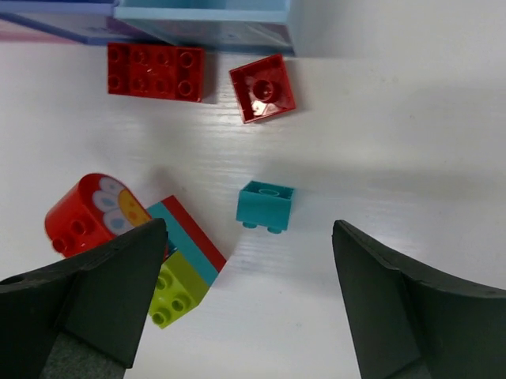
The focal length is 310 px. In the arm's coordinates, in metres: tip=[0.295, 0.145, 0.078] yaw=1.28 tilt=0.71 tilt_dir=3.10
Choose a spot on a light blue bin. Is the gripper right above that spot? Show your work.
Light blue bin: pixel (255, 27)
Going straight down, the gripper lands at: (262, 209)
Offset right in the picture ≈ 0.005 m, after correcting for the viewing angle (in raw pixels, the point is left of the landing spot)
Offset up in the picture ≈ 0.089 m
Picture right, in the arm's axes = (cos(yaw), sin(yaw)) = (cos(1.28), sin(1.28)) = (0.287, 0.958)
Picture up, in the arm's axes = (-sin(yaw), cos(yaw)) = (-0.958, 0.287)
Move = offset right × picture right + offset up × picture up = 0.005 × (0.287, 0.958) + 0.089 × (-0.958, 0.287) = (-0.084, 0.030) m
New position = tip + move = (0.295, 0.145) + (-0.084, 0.030) = (0.211, 0.175) m
Length of the move = √((-0.084)² + 0.030²) = 0.089 m
Lined up (within 0.02 m)? 0.089 ≥ 0.02, so no
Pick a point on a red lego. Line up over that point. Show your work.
Red lego: pixel (155, 71)
Going straight down, the gripper lands at: (262, 209)
Offset right in the picture ≈ -0.069 m
Offset up in the picture ≈ 0.082 m
Picture right, in the arm's axes = (cos(yaw), sin(yaw)) = (cos(1.28), sin(1.28)) = (0.287, 0.958)
Picture up, in the arm's axes = (-sin(yaw), cos(yaw)) = (-0.958, 0.287)
Move = offset right × picture right + offset up × picture up = -0.069 × (0.287, 0.958) + 0.082 × (-0.958, 0.287) = (-0.098, -0.043) m
New position = tip + move = (0.295, 0.145) + (-0.098, -0.043) = (0.197, 0.102) m
Length of the move = √((-0.098)² + (-0.043)²) = 0.107 m
Lined up to begin with (within 0.02 m)? 0.107 ≥ 0.02, so no
